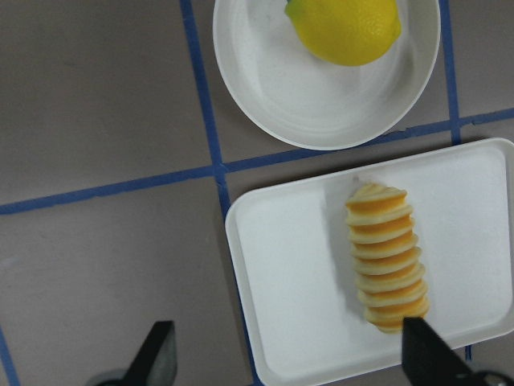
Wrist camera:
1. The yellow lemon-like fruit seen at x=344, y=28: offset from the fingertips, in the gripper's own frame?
Right 5.3 centimetres, up 16.9 centimetres, forward 14.6 centimetres
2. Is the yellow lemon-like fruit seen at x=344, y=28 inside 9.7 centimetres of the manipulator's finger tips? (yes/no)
No
